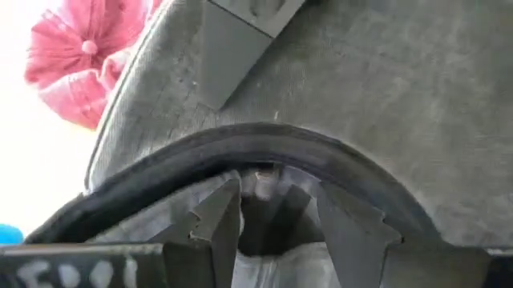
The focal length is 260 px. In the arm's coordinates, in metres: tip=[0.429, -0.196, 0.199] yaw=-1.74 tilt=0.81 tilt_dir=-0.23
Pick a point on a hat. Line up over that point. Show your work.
Hat: at (86, 30)
Spot straight below the gripper: (279, 199)
Gap right in the picture ≈ -0.199 m
Gap up in the picture ≈ 0.216 m
Picture right, in the arm's axes = (cos(yaw), sin(yaw)) = (cos(-1.74), sin(-1.74)) = (-0.168, -0.986)
Picture up, in the arm's axes = (-sin(yaw), cos(yaw)) = (0.986, -0.168)
Move = gap right × picture right + gap up × picture up = -0.199 × (-0.168, -0.986) + 0.216 × (0.986, -0.168) = (0.246, 0.160) m
Goal = tip + move = (0.429, -0.196) + (0.246, 0.160) = (0.675, -0.036) m
Length of the move = √(0.246² + 0.160²) = 0.293 m
Lined up already (within 0.02 m)? 0.293 ≥ 0.02, so no
